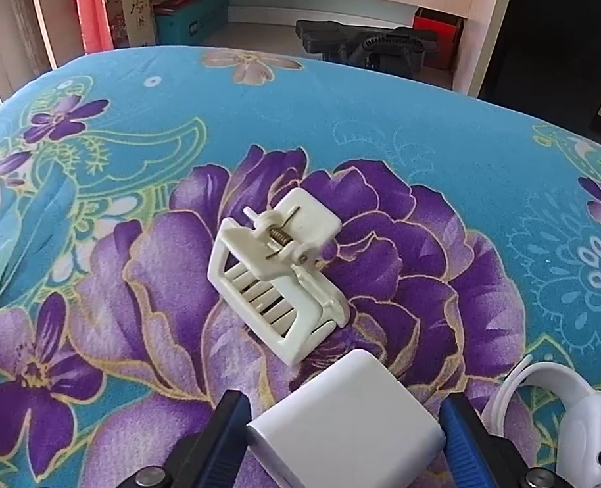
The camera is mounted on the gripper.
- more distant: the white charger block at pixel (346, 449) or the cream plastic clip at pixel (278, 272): cream plastic clip
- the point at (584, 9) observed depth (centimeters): 71.9
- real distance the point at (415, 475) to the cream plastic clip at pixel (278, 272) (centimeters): 7.0
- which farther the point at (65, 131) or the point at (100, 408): point at (65, 131)
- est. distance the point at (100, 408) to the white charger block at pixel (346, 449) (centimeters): 9.2
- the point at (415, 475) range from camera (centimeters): 9.2
